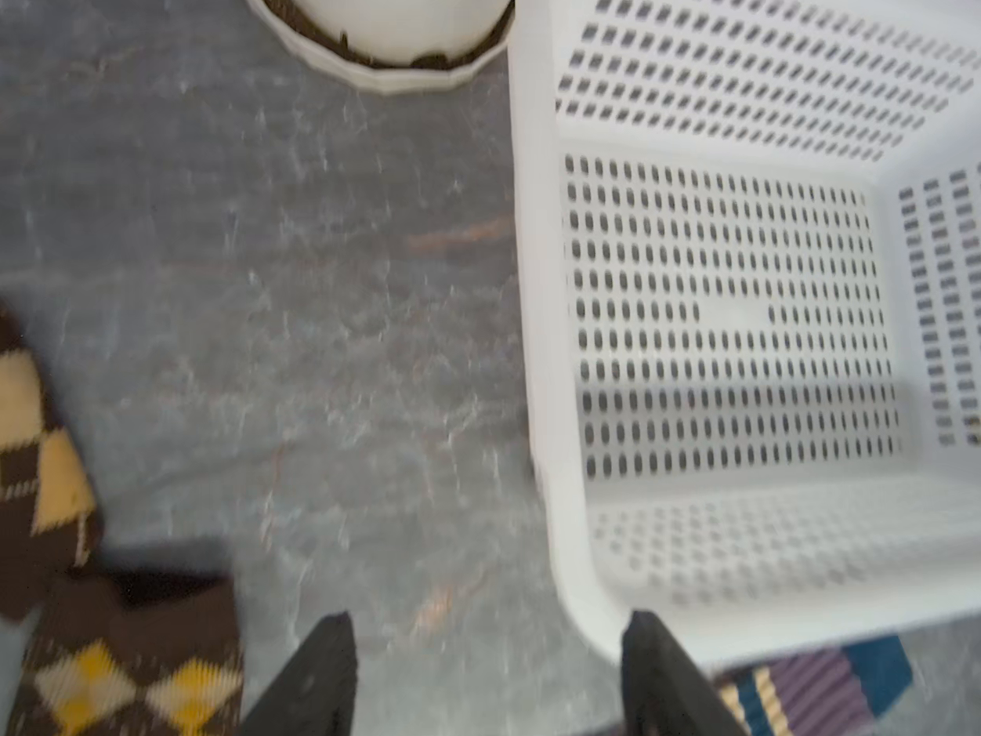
> lateral/vertical alignment correction for the dark-brown argyle sock at pixel [129, 694]
Answer in a sentence.
For a straight-on approach to the dark-brown argyle sock at pixel [129, 694], shift the end effector 0.133 m to the left and 0.114 m down.
> The gripper must shift which way to line up with the basket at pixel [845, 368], left or right? Answer in a sentence.
The side of the gripper that the basket is on is the right.
> After a 0.34 m push forward along its pointing axis, is the end effector still shy of the basket?
nope
> Along the approach axis only, how far from the fingertips to the dark-brown argyle sock at pixel [129, 694]? Answer in a sentence.
Depth-wise, along the approach, the dark-brown argyle sock at pixel [129, 694] lies in front of the fingers by 0.062 m.
